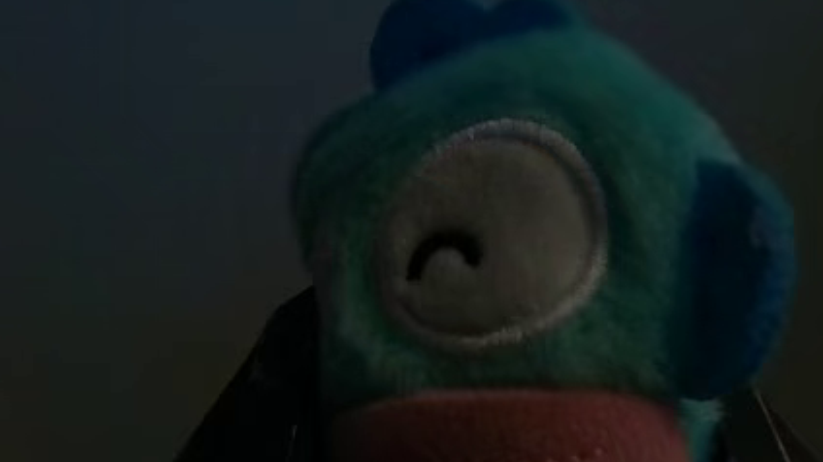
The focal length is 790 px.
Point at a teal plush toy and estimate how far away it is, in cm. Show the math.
Location: (548, 255)
Endpoints: (323, 330), (779, 330)
Apparent size = 779 - 323 = 456 px
Real size ≈ 4.3 cm
Depth = focal length * real size / apparent size = 790 * 4.3 / 456 = 7.4 cm
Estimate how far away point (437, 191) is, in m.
0.077
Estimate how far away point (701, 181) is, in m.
0.074
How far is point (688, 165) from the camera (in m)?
0.074
